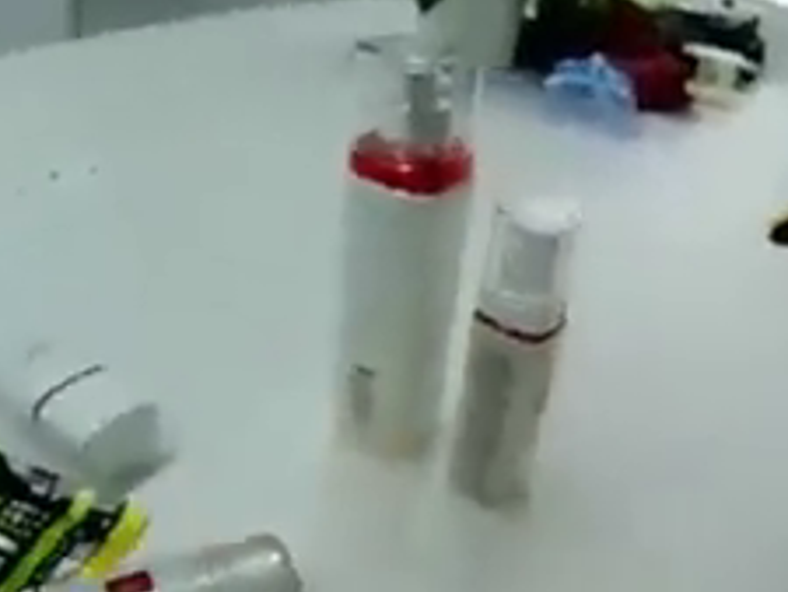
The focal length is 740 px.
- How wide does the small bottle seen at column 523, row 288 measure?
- 1.2 inches
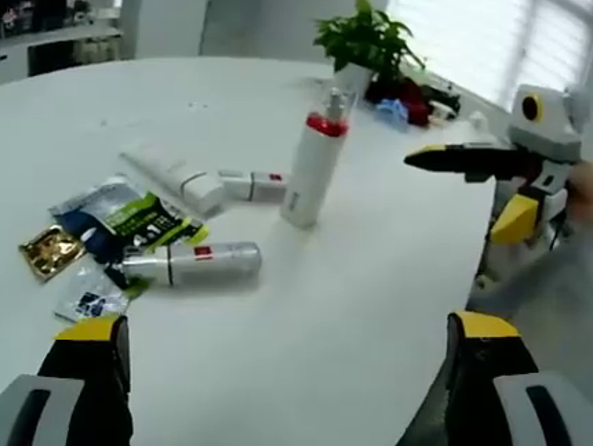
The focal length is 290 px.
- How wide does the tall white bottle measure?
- 1.6 inches
